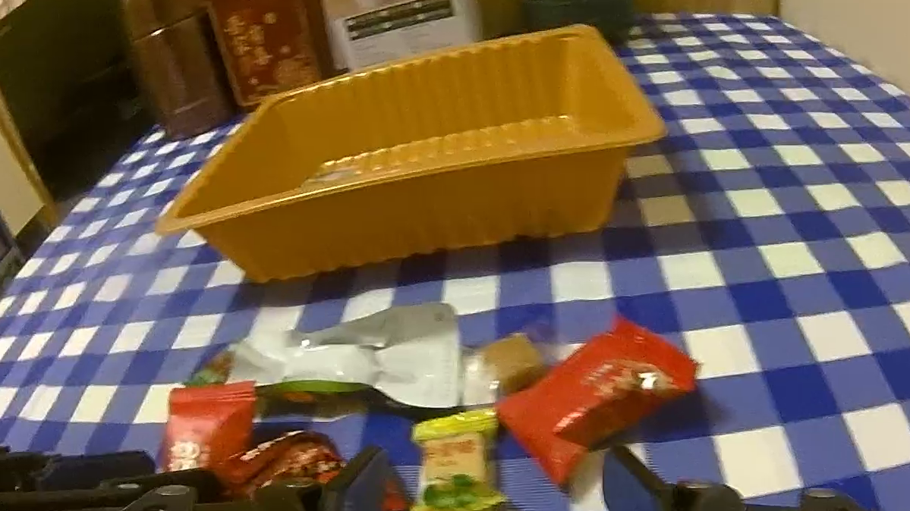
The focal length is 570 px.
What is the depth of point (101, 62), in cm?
66.7
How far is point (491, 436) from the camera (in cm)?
21.0
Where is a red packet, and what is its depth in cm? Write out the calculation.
Location: (628, 370)
Endpoints: (524, 447), (668, 343)
Size in the image = sqrt((668 - 524)^2 + (447 - 343)^2) = 178 px
Actual size: about 6.3 cm
Distance = focal length * actual size / size in the image = 570 * 6.3 / 178 = 20.2 cm
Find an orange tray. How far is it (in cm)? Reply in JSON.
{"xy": [433, 174], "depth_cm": 26.1}
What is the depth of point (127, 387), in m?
0.273
